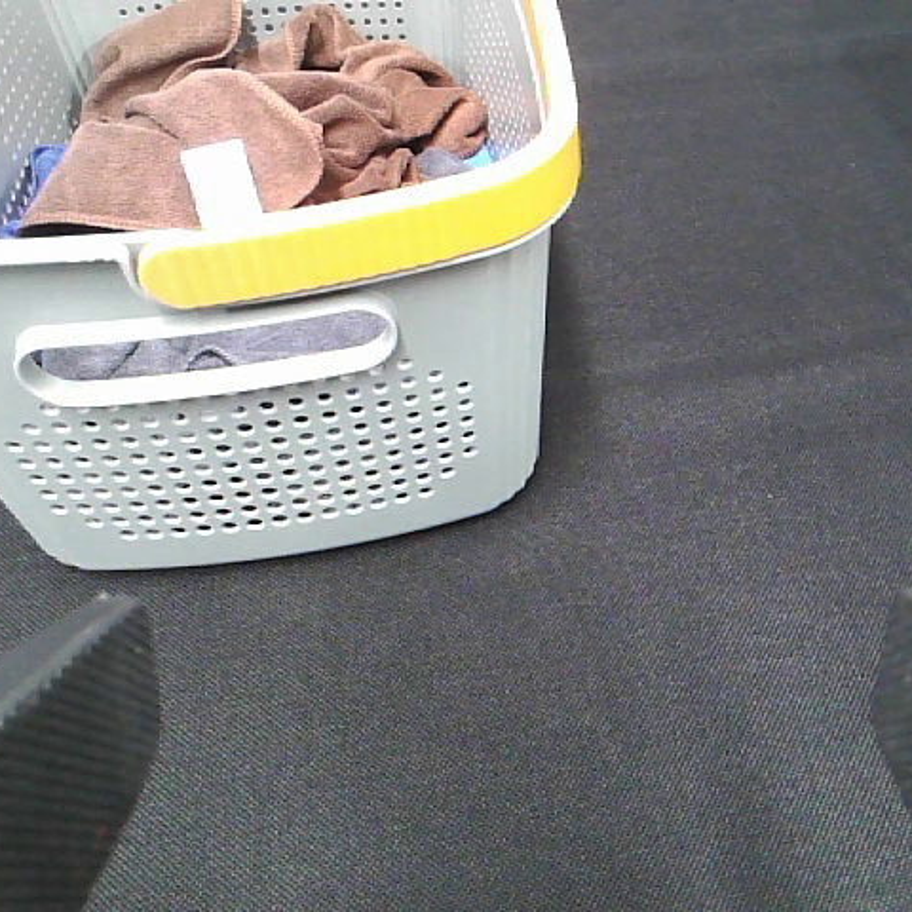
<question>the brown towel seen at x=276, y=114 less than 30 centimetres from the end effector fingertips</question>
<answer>No</answer>
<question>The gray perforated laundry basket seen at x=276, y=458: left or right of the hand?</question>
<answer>It's left for the gray perforated laundry basket seen at x=276, y=458.</answer>
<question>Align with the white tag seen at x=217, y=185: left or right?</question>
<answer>The white tag seen at x=217, y=185? left.</answer>
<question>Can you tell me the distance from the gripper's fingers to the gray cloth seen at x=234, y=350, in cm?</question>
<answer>My estimate: 29.4 centimetres.</answer>
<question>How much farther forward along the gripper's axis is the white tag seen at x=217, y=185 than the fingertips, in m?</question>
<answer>The white tag seen at x=217, y=185: 0.314 metres.</answer>
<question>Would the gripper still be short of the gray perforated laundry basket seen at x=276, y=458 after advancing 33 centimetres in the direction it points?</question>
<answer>No</answer>
